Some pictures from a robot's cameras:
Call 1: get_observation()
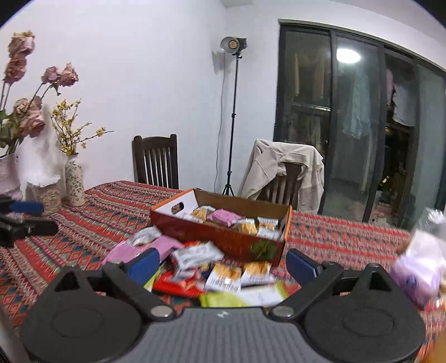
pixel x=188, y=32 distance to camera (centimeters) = 119.1
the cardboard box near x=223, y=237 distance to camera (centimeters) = 43.4
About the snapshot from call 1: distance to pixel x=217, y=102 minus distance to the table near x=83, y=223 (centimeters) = 129.3
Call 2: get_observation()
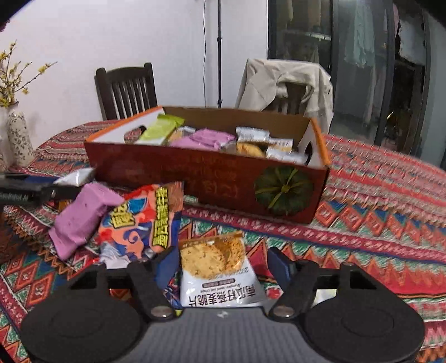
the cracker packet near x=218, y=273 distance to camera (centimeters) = 15.0
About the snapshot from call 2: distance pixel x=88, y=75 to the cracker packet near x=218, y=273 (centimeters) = 95.3
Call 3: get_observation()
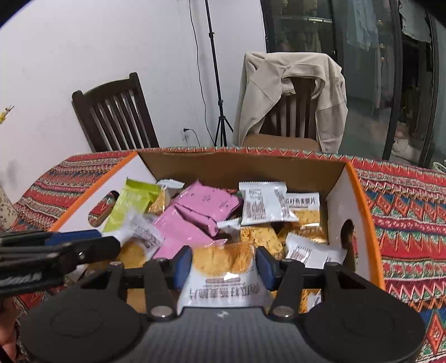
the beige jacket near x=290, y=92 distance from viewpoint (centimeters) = 87.1
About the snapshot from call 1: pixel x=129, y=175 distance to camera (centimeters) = 105.8
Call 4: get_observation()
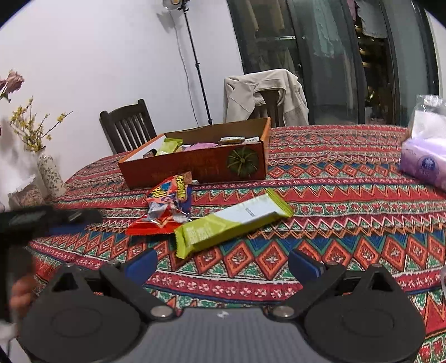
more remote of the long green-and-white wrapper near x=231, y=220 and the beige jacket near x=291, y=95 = beige jacket
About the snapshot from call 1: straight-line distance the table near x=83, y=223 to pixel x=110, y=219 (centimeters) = 8.8
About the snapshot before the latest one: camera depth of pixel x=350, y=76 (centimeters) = 136.0
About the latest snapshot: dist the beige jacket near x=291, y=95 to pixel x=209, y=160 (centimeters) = 104.5
